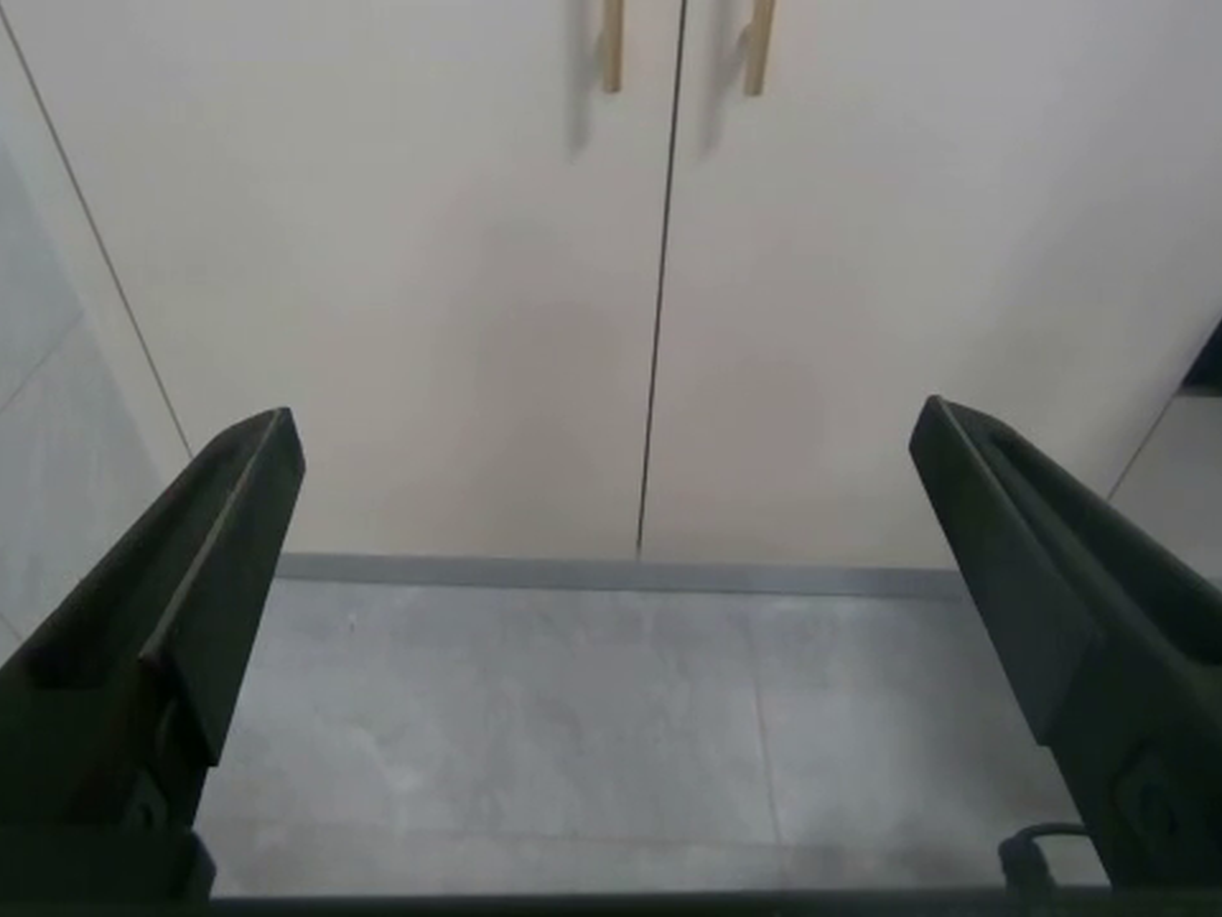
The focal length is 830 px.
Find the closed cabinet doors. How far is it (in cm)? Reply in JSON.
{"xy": [375, 255], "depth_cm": 57.2}
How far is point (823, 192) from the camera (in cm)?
52.4
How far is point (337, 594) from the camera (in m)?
0.908
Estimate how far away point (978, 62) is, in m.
0.465
